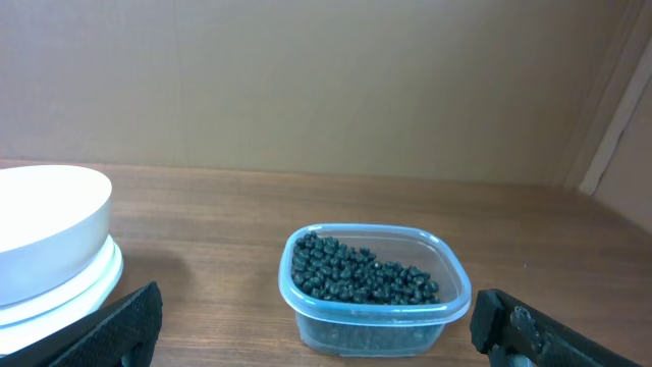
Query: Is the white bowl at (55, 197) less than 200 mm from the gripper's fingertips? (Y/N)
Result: N.
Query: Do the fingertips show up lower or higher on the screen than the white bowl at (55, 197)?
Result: Lower.
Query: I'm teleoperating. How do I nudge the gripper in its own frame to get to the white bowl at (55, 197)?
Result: 294 mm left / 92 mm down / 245 mm forward.
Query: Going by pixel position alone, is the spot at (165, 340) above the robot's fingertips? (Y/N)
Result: N.
